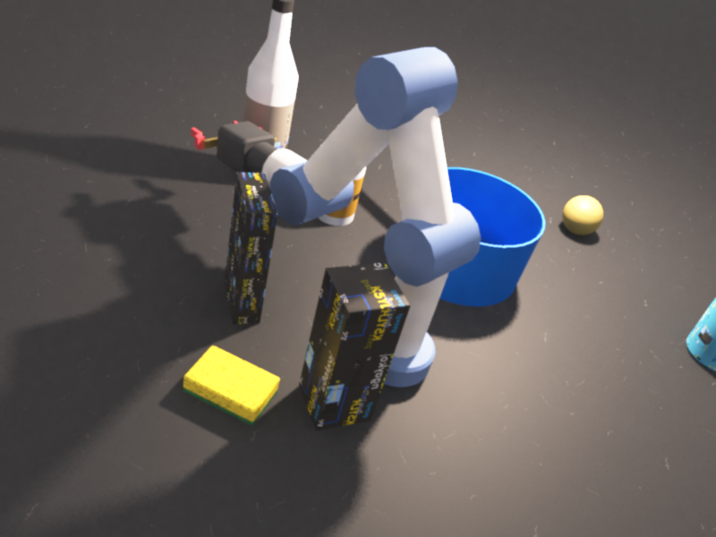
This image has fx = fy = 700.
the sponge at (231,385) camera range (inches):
31.2
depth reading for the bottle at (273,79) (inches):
40.7
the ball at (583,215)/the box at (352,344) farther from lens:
ball
